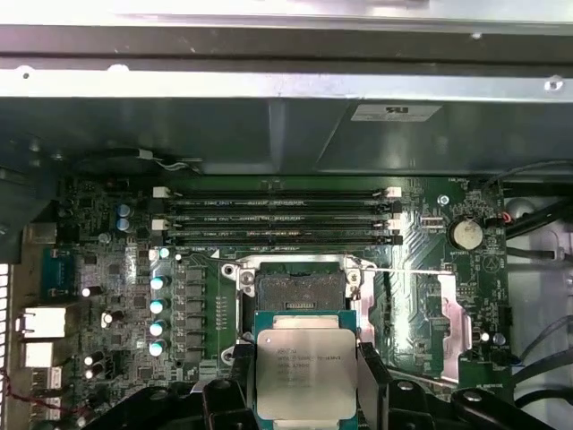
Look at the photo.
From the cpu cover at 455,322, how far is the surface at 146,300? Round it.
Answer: 19 centimetres
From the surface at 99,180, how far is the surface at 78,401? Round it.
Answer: 14 centimetres
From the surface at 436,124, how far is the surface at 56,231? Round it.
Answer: 21 centimetres
